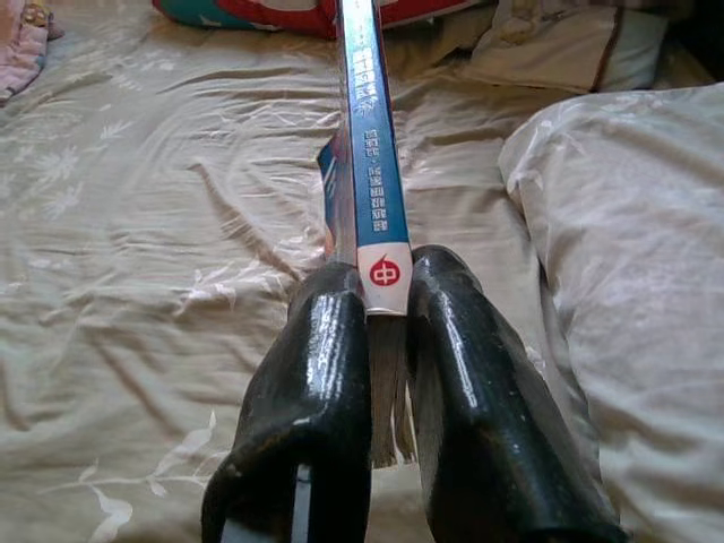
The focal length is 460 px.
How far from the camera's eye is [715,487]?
0.265 m

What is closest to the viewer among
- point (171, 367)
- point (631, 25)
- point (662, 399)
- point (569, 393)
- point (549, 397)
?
point (549, 397)

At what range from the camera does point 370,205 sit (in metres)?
0.102

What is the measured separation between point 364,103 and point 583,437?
0.350 m

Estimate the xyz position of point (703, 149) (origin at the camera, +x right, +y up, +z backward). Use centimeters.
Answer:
(33.1, 11.6, -43.1)

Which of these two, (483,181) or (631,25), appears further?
(631,25)

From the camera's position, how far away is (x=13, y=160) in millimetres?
729

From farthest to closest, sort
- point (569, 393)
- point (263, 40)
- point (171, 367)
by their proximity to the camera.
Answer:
point (263, 40)
point (171, 367)
point (569, 393)

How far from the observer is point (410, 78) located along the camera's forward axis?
790mm

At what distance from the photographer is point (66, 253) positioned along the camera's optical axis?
1.888 feet

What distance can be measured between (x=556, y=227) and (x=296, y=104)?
49.6 centimetres

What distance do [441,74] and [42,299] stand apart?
683mm

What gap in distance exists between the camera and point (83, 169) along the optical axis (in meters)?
0.700

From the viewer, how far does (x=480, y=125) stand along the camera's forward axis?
0.691 meters

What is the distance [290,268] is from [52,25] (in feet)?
3.057

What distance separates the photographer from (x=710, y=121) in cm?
45.6

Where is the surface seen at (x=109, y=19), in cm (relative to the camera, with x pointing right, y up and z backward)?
(-58.2, 58.6, -105.1)

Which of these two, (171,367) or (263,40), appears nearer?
(171,367)

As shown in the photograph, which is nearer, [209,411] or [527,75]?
[209,411]

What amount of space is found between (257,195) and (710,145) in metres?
0.515

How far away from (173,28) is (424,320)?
3.769 feet

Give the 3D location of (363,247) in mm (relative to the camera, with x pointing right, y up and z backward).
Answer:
(1, 5, -96)

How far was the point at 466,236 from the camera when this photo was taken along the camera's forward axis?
21.38 inches
